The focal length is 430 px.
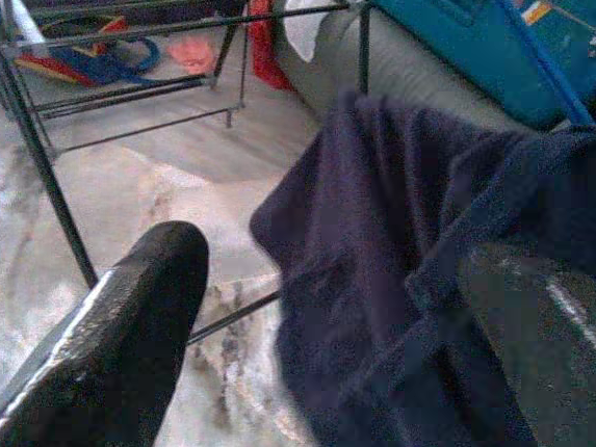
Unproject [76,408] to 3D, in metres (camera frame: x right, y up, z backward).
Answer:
(-0.028, -0.024, -0.055)

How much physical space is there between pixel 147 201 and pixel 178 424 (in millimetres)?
482

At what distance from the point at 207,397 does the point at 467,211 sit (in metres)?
0.73

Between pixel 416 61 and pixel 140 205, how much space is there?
2.163ft

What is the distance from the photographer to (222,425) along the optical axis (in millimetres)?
714

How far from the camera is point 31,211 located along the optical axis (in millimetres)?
923

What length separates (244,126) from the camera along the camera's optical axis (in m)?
1.17

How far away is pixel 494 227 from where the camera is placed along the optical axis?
0.343 feet

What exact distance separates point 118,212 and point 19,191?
0.23m

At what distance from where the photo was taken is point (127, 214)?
0.93 metres

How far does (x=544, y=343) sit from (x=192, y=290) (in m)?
0.07

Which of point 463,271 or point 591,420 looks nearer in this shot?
point 591,420

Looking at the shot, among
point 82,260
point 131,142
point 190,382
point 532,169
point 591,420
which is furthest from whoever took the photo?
point 131,142

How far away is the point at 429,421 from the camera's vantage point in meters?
0.13

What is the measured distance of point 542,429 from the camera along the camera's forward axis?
7.2 centimetres

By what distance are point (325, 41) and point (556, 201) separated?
982 mm

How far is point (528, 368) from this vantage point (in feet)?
0.25

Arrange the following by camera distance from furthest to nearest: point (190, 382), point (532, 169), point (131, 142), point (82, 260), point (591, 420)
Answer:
1. point (131, 142)
2. point (190, 382)
3. point (82, 260)
4. point (532, 169)
5. point (591, 420)

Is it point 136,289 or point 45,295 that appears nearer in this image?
point 136,289

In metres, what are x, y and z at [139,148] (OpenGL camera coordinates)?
(-0.391, 0.187, -1.058)

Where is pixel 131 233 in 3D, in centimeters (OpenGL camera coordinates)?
(-35.3, -2.1, -90.9)

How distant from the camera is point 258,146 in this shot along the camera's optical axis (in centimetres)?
113.2

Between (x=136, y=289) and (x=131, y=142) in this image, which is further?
(x=131, y=142)
